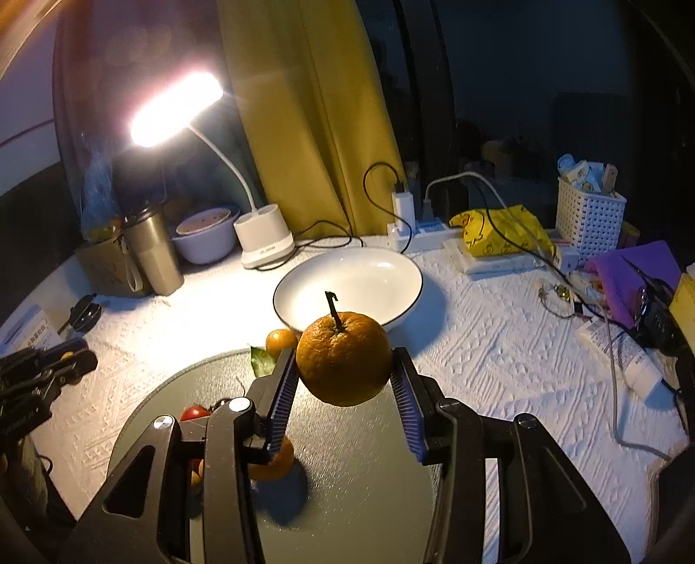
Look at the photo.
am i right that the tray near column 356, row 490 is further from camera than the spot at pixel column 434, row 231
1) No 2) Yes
1

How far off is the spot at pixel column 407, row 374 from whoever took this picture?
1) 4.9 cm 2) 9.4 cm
2

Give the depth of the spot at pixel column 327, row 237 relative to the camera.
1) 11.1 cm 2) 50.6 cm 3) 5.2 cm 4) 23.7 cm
2

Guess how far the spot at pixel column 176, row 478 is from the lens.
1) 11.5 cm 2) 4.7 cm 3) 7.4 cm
2

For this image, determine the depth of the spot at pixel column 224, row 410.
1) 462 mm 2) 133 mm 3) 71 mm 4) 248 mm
3

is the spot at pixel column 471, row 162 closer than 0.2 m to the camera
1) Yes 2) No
2

